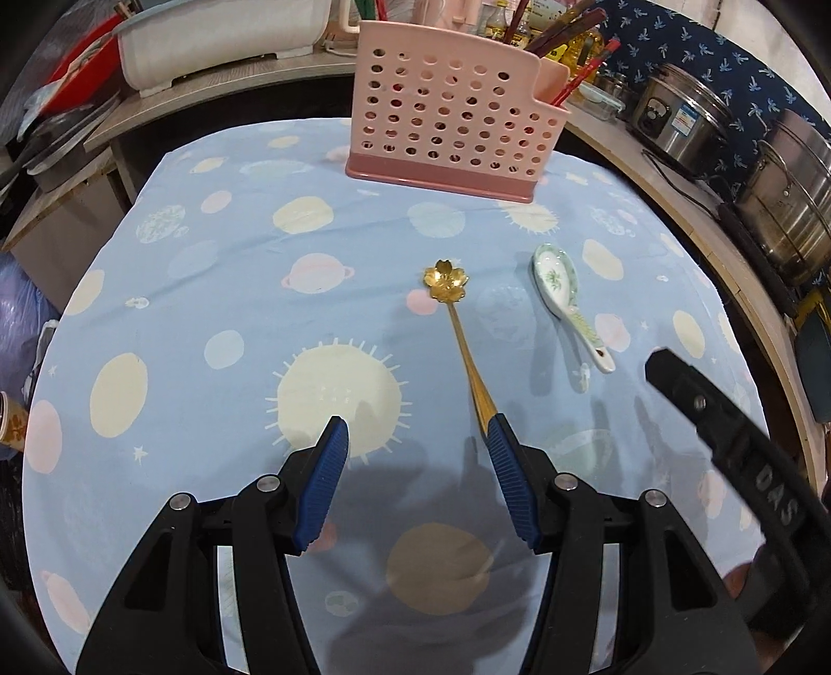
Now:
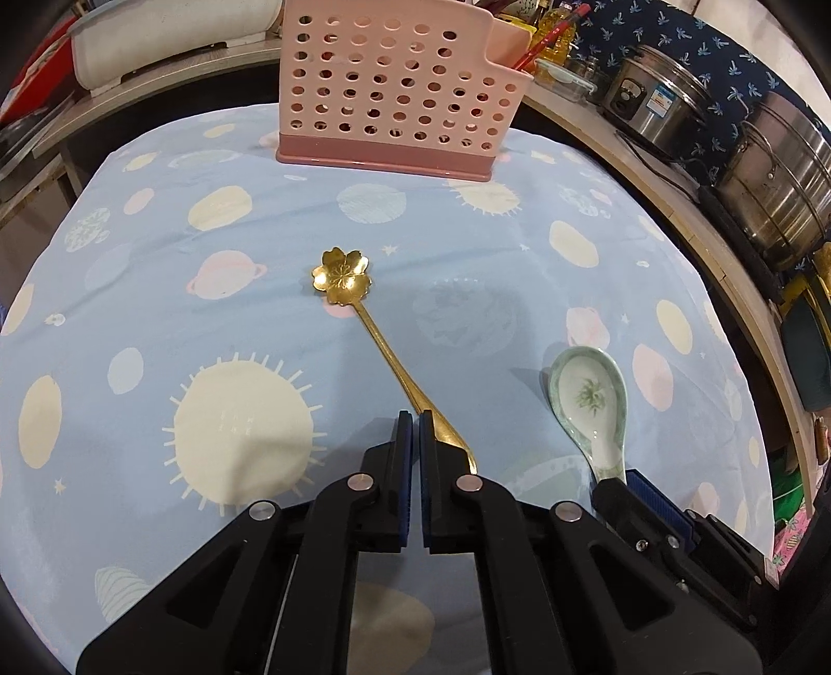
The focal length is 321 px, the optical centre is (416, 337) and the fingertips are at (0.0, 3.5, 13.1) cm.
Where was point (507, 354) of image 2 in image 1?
[547, 349]
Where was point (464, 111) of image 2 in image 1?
[513, 142]
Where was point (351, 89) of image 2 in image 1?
[418, 118]
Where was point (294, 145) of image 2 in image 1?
[363, 162]
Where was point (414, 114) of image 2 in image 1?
[471, 143]
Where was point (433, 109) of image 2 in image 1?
[487, 139]
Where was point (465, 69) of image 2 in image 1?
[515, 106]
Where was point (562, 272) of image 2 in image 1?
[592, 284]
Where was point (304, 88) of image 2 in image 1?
[376, 114]
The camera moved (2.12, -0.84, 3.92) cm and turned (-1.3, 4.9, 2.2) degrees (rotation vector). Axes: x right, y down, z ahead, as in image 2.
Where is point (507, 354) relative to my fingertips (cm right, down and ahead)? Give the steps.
Same point in image 1: (547, 349)
Lens distortion: small
Corrected for the turn = (547, 349) rotated by (1.3, -4.9, -2.2) degrees = (516, 337)
Shift in y = 337 - 354 = -17 px
Pixels from centre = 337 - 337 = 0 px
Depth = (focal length × move down - pixels from centre × move ahead) / shift = (321 × (-0.84) - 0 × 3.92) / (-17) = (-269.64 - 0) / (-17) = -269.64 / (-17) = 15.9 cm
Right of the camera = (x - centre x) × depth / focal length = (507 - 416) × 15.9 / 321 = 4.5 cm
Down from the camera = (y - centre y) × depth / focal length = (354 - 337) × 15.9 / 321 = 0.8 cm
From the fingertips = (right, down, depth) - fingertips = (4.5, 0.8, 15.9) - (0.0, 3.5, 13.1) = (4.5, -2.7, 2.8) cm
Between the fingers? no
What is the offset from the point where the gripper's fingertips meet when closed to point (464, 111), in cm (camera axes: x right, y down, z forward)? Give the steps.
Same point in image 1: (513, 142)
Lens distortion: too large to triangulate
Estimated depth ≈ 19.3 cm
Right of the camera ≈ 3.6 cm
Down from the camera ≈ -16.7 cm
From the fingertips = (right, down, depth) - fingertips = (3.6, -16.7, 19.3) - (0.0, 3.5, 13.1) = (3.6, -20.2, 6.2) cm
Between the fingers? no
